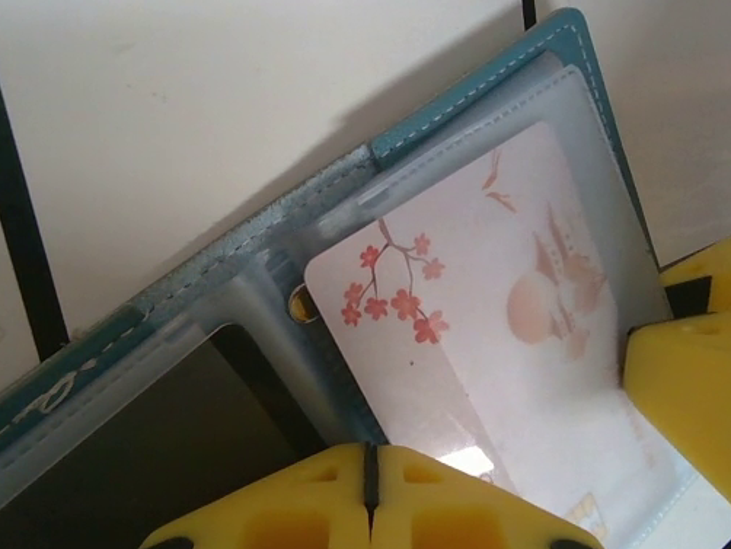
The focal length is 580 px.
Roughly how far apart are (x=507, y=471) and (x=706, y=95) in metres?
0.125

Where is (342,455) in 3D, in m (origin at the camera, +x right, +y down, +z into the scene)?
(-0.003, 0.027, 0.086)

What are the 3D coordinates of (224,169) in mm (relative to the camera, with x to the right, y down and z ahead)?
(-21, -16, 86)

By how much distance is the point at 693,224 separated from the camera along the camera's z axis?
0.162 m

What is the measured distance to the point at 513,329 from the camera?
10.2 centimetres

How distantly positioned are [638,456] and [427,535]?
0.229 feet

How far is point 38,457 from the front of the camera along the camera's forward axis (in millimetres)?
71

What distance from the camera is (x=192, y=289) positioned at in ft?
0.268

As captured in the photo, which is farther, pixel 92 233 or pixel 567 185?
pixel 567 185

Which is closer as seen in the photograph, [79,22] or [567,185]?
[79,22]

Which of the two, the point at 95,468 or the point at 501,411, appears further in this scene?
the point at 501,411

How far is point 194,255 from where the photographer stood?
0.276 ft

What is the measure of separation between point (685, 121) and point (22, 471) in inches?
6.61

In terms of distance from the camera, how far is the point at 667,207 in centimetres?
15.3

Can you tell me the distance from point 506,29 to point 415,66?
0.026m

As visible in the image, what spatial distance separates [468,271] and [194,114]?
0.162ft

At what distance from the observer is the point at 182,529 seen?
0.066 m

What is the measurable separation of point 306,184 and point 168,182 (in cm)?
2.1

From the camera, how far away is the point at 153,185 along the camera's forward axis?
80 millimetres

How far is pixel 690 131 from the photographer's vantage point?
0.157 metres

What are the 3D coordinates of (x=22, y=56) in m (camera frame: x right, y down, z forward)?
(-0.043, -0.027, 0.070)
